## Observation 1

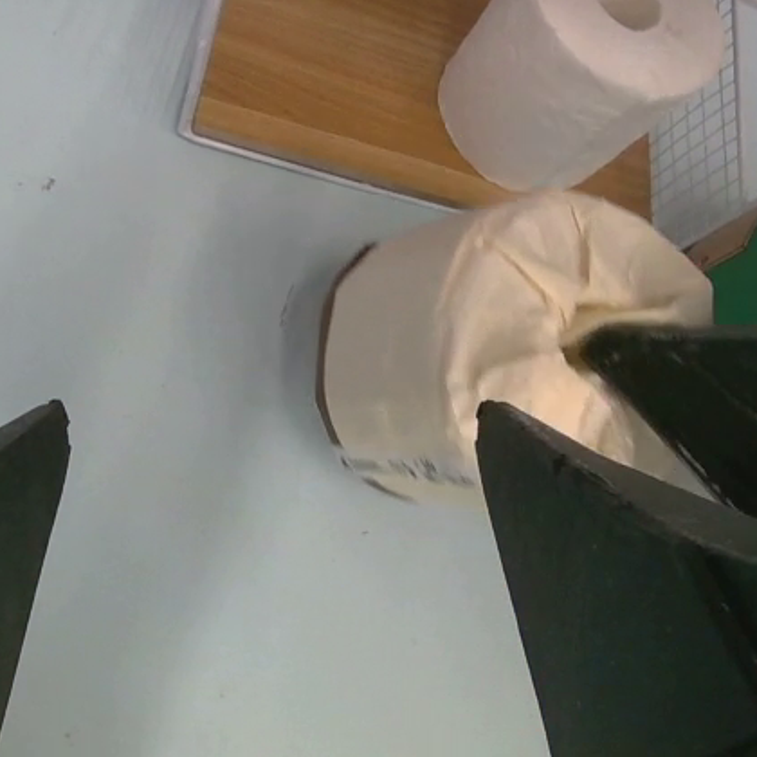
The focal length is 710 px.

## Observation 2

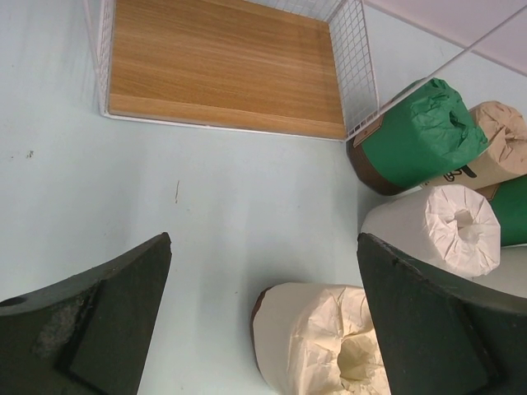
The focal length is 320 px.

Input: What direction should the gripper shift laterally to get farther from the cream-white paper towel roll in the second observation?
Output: left
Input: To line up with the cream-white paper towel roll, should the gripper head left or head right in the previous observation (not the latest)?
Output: right
